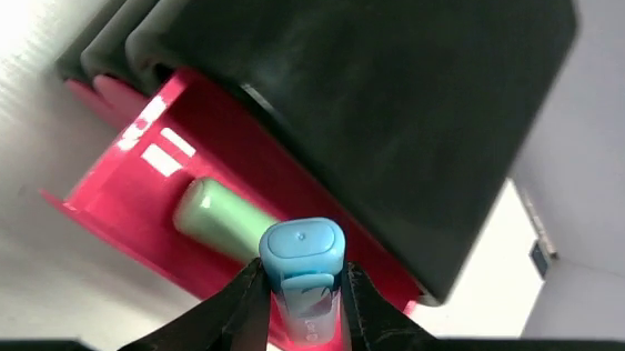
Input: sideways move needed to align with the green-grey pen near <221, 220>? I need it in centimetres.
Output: left by 3.4 cm
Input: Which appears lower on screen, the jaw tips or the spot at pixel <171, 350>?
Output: the spot at pixel <171, 350>
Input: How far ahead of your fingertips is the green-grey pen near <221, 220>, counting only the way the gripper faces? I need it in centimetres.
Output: ~2.6 cm
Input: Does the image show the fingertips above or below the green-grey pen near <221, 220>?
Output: below
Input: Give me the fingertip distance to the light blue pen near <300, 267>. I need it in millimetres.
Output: ~27 mm
